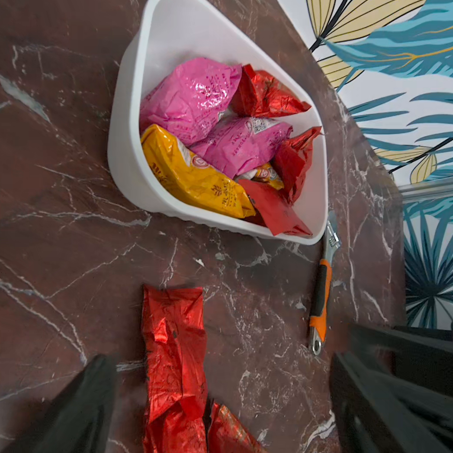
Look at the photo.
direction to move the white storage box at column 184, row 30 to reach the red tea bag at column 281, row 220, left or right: right
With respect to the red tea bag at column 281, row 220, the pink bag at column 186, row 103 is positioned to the left in the frame.
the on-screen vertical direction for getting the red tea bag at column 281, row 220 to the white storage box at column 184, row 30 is up
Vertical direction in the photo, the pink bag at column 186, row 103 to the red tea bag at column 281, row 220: down.
